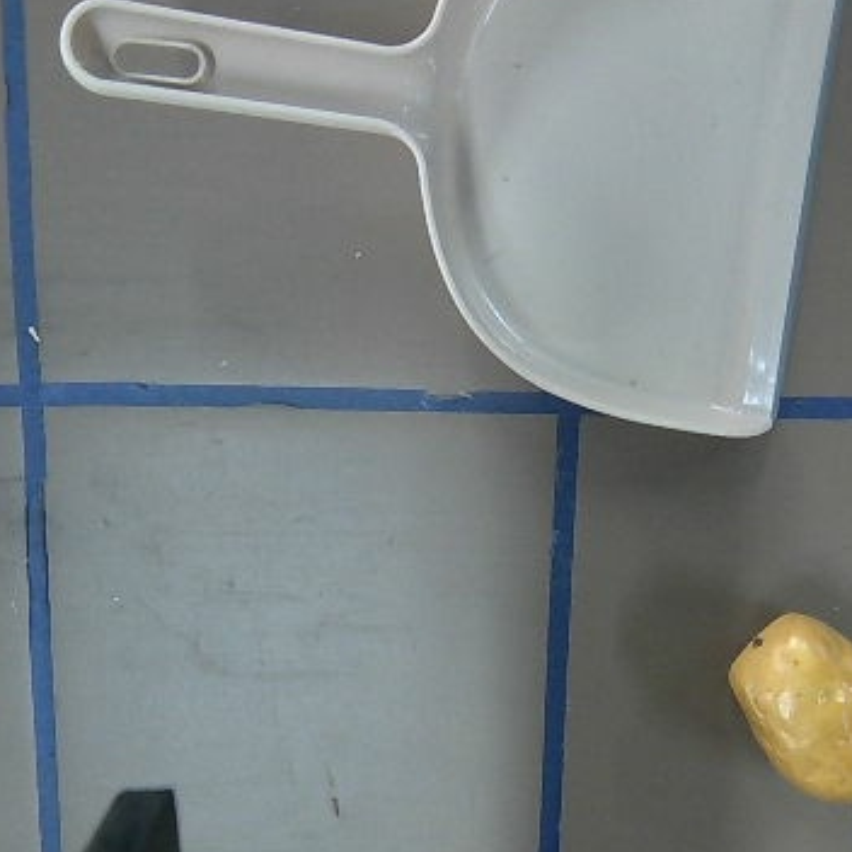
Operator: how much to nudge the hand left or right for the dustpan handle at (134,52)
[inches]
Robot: left: 4.9 in
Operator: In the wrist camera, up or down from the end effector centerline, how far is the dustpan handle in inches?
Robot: up: 6.2 in
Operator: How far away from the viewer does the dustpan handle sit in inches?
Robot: about 15.6 in
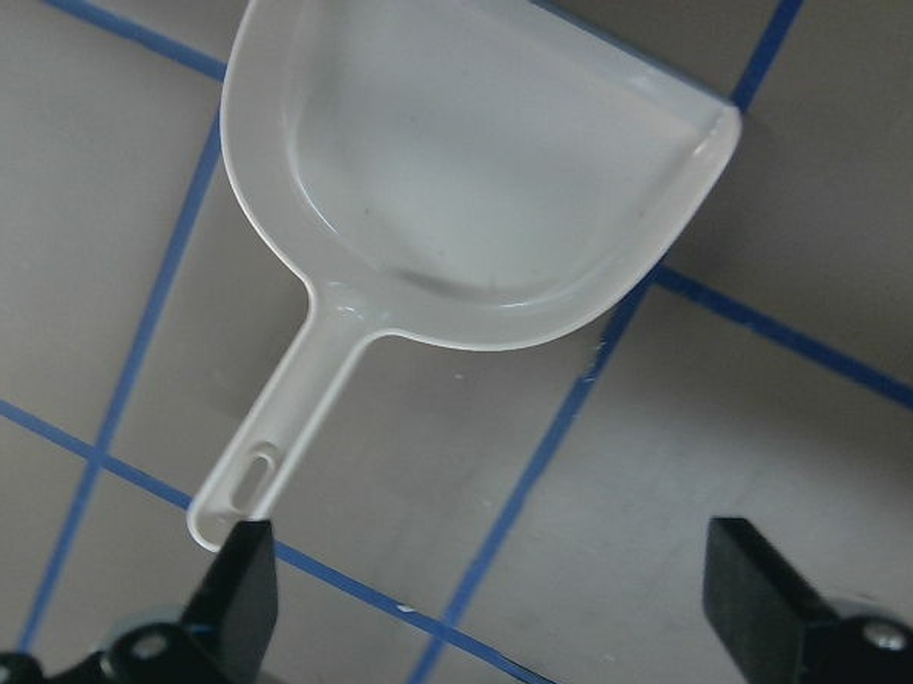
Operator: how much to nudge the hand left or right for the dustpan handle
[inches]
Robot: left: 3.5 in
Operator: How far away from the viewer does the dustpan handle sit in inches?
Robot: about 13.6 in
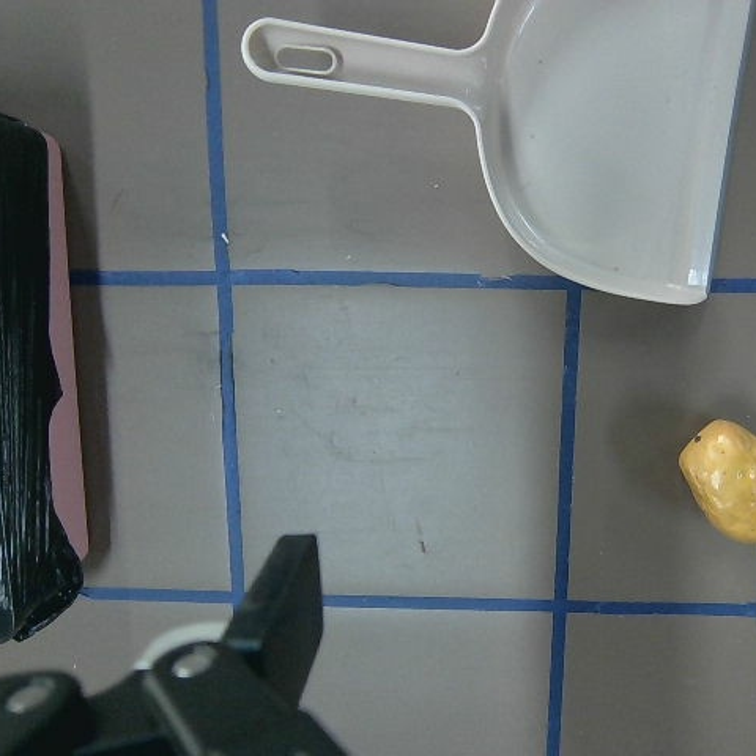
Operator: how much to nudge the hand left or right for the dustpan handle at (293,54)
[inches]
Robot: left: 5.0 in
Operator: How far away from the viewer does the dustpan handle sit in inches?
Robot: about 16.2 in
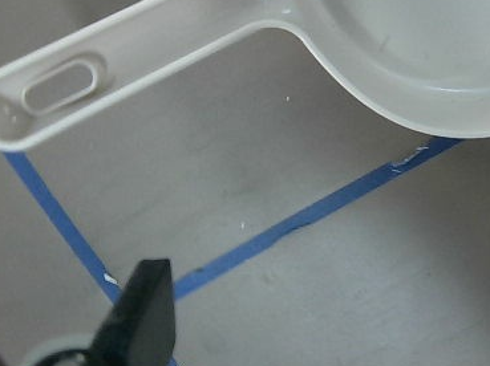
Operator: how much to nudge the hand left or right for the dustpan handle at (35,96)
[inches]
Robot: left: 5.3 in
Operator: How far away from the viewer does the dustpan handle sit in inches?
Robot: about 10.5 in
